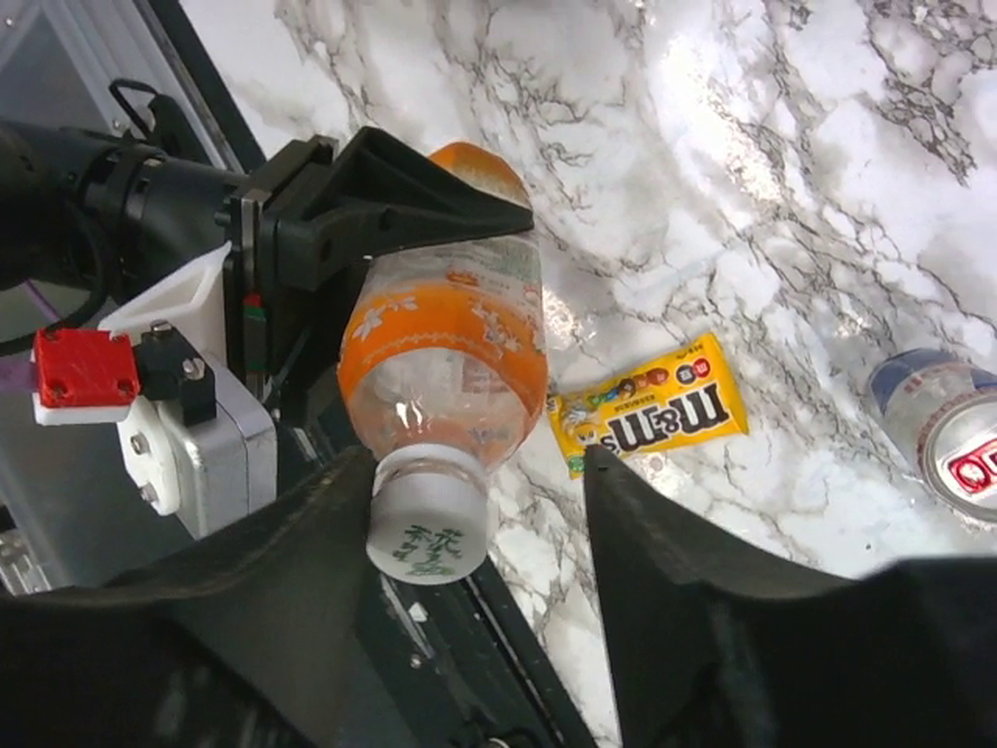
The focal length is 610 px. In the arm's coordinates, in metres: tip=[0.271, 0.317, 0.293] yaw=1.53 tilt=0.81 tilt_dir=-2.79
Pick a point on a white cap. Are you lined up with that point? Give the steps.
White cap: pixel (427, 538)
Spot straight below the gripper: (533, 423)
Error right in the picture ≈ -0.009 m
Error up in the picture ≈ -0.017 m
Picture right, in the arm's axes = (cos(yaw), sin(yaw)) = (cos(1.53), sin(1.53)) = (0.041, 0.999)
Picture up, in the arm's axes = (-sin(yaw), cos(yaw)) = (-0.999, 0.041)
Move = error right · picture right + error up · picture up = -0.009 · (0.041, 0.999) + (-0.017) · (-0.999, 0.041) = (0.017, -0.010) m
New position = tip + move = (0.271, 0.317) + (0.017, -0.010) = (0.288, 0.307) m
Distance to move = √(0.017² + (-0.010)²) = 0.01972 m
Lined up (within 0.02 m)? 0.01972 < 0.02, so yes
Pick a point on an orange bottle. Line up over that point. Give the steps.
Orange bottle: pixel (441, 362)
Spot straight below the gripper: (533, 423)
Error right in the picture ≈ -0.020 m
Error up in the picture ≈ 0.021 m
Picture right, in the arm's axes = (cos(yaw), sin(yaw)) = (cos(1.53), sin(1.53)) = (0.041, 0.999)
Picture up, in the arm's axes = (-sin(yaw), cos(yaw)) = (-0.999, 0.041)
Move = error right · picture right + error up · picture up = -0.020 · (0.041, 0.999) + 0.021 · (-0.999, 0.041) = (-0.022, -0.019) m
New position = tip + move = (0.271, 0.317) + (-0.022, -0.019) = (0.249, 0.298) m
Distance to move = √((-0.022)² + (-0.019)²) = 0.029 m
Lined up before the move (within 0.02 m)? 0.029 ≥ 0.02, so no
